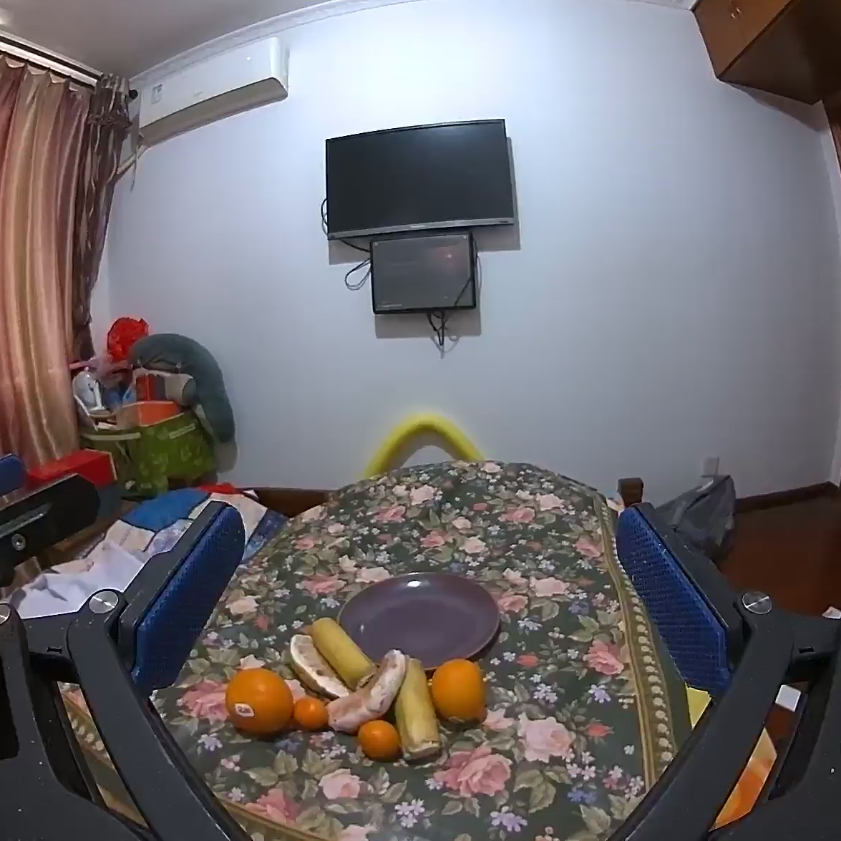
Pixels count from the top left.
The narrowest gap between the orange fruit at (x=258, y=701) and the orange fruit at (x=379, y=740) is 6.5 cm.
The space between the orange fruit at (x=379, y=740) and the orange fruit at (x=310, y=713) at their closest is 4.4 cm.
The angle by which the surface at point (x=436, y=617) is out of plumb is 84 deg.
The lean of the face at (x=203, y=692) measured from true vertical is 90 deg.
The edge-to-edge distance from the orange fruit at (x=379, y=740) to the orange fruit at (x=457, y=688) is 4.8 cm.
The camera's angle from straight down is 78 deg.
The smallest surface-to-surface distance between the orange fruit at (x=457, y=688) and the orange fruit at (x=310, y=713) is 9.8 cm.
